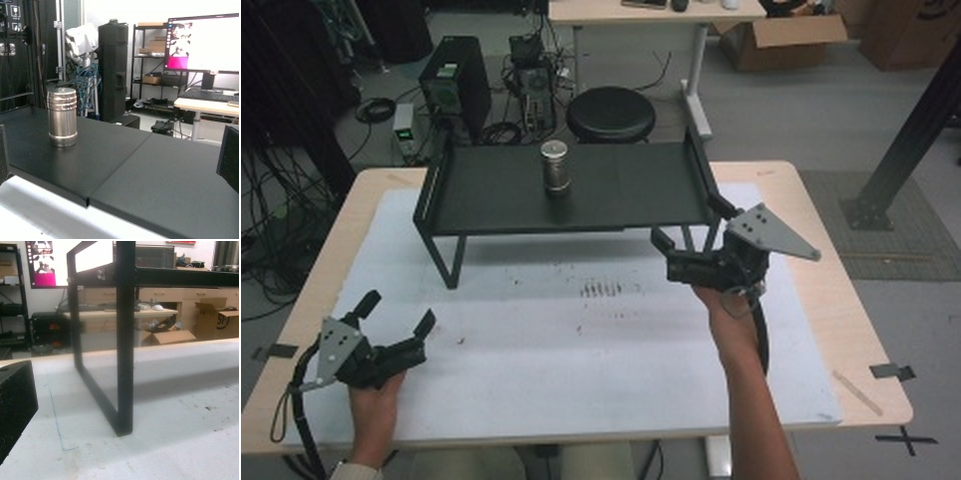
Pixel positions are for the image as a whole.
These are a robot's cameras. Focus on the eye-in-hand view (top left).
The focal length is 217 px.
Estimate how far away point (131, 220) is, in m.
0.189
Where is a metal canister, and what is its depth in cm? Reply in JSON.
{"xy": [62, 117], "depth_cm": 29.8}
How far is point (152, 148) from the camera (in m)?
0.311
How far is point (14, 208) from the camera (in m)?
0.398
